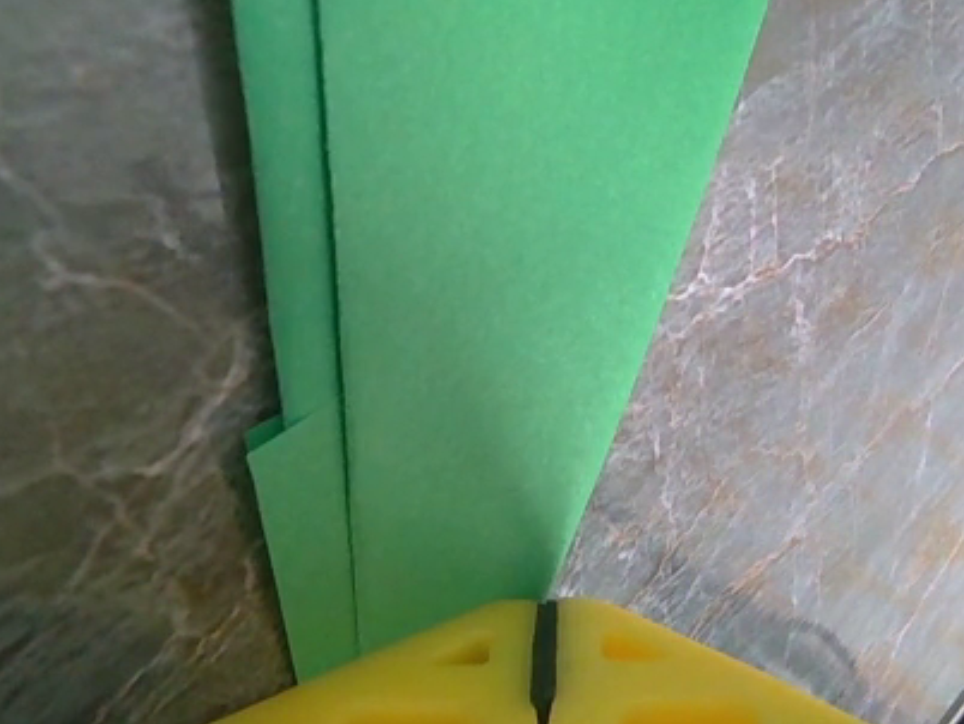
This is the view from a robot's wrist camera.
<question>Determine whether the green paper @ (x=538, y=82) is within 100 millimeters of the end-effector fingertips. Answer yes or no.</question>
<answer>yes</answer>
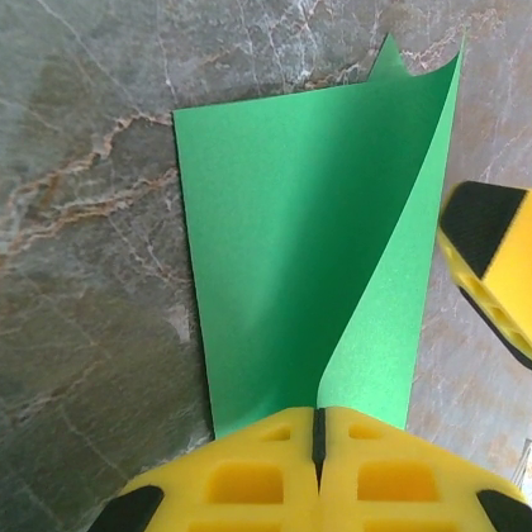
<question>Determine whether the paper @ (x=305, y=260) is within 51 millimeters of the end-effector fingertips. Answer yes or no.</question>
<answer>yes</answer>
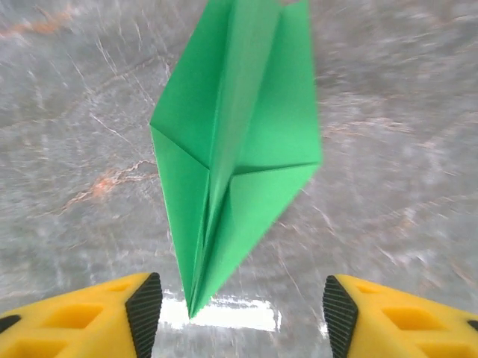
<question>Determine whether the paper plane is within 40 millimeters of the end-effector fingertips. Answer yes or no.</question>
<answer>no</answer>
